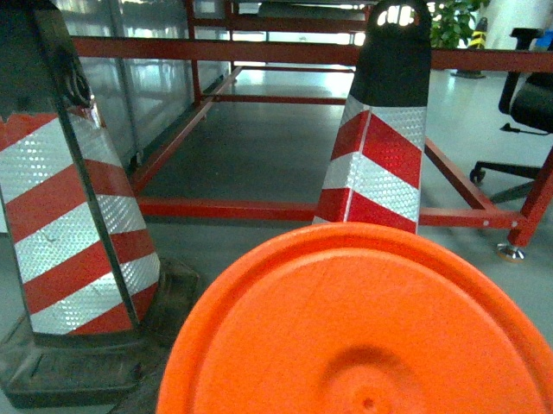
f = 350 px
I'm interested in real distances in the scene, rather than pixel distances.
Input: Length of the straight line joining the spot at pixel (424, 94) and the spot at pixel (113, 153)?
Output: Approx. 20.9 in
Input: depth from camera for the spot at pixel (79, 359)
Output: Approx. 25.1 in
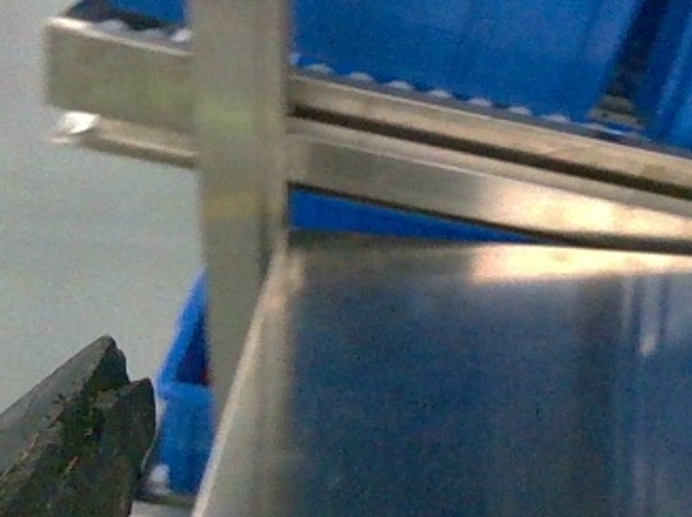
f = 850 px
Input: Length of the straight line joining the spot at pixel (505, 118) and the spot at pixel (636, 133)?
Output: Approx. 5.4 in
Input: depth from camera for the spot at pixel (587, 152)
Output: Approx. 26.1 in
